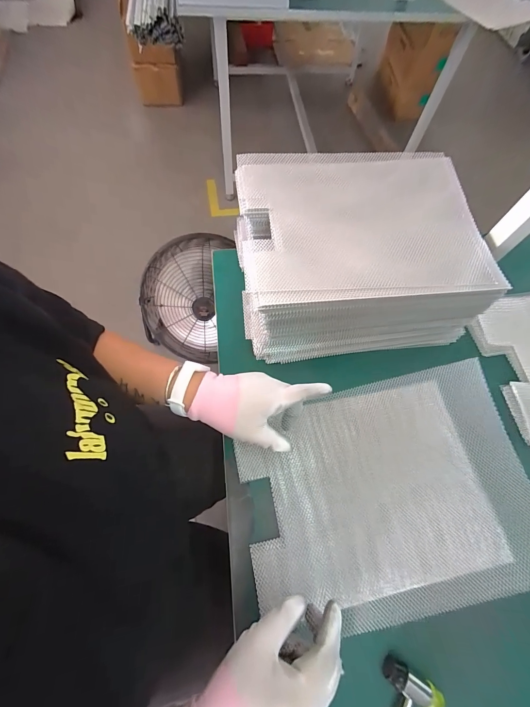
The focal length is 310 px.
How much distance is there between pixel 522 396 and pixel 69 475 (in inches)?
23.45

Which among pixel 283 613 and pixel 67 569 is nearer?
pixel 67 569

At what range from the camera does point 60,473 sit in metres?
0.218

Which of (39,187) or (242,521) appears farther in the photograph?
(39,187)

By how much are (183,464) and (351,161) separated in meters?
0.575

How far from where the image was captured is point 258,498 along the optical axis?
16.19 inches

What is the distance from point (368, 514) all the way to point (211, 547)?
1.086ft

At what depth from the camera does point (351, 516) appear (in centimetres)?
40.4

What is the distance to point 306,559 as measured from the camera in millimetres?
376

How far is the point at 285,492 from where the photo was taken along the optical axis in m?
0.418

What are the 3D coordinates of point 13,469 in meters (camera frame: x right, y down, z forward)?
(-0.161, 0.075, 0.196)

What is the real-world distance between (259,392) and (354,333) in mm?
192

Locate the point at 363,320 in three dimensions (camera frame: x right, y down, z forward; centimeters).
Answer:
(13.9, -4.7, 43.1)

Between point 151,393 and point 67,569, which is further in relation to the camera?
point 151,393

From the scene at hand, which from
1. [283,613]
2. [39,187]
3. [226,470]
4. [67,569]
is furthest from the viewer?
[39,187]

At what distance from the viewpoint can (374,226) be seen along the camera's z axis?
48.0 centimetres

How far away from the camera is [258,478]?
418 mm

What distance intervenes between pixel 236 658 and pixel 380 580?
18.2 cm

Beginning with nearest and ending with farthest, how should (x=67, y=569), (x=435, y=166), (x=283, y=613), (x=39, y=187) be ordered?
(x=67, y=569) → (x=283, y=613) → (x=435, y=166) → (x=39, y=187)

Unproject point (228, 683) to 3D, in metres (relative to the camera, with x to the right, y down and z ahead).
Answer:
(-0.031, 0.285, 0.259)

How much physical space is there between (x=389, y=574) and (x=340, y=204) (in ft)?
1.669

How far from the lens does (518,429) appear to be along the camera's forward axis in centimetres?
46.0

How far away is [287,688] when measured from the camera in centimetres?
24.6
